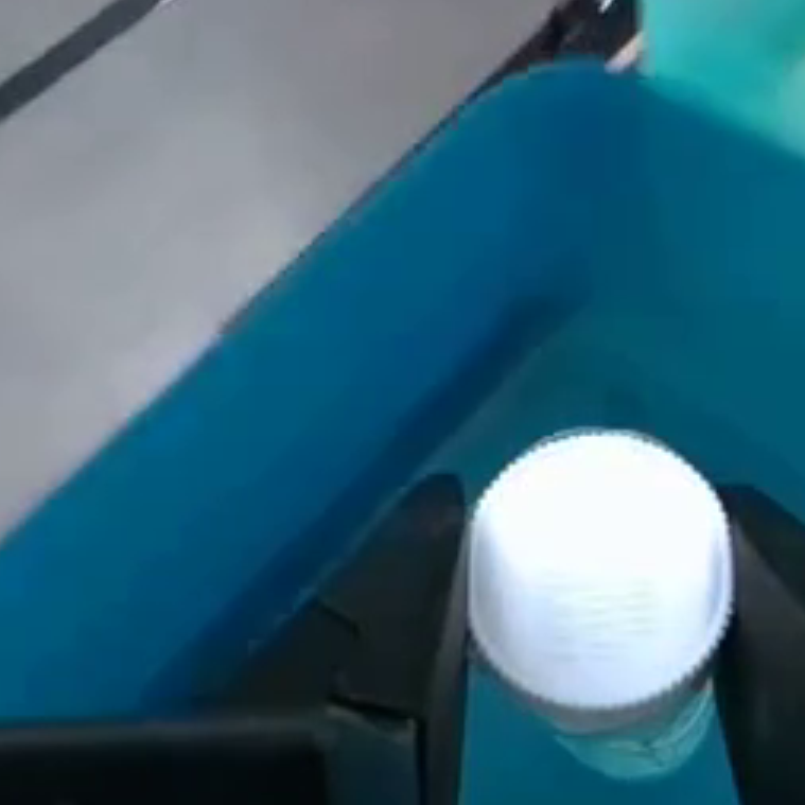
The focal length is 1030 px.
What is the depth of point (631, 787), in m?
0.172
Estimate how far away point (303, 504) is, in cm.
17.8
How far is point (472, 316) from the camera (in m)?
0.190
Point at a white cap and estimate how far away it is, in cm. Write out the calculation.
Pixel: (599, 532)
Edges: (599, 431), (599, 730)
Span in the image = 730 − 431 = 299 px
Real span ≈ 2.8 cm
Depth = focal length × real span / span in the image = 1030 × 2.8 / 299 = 9.6 cm
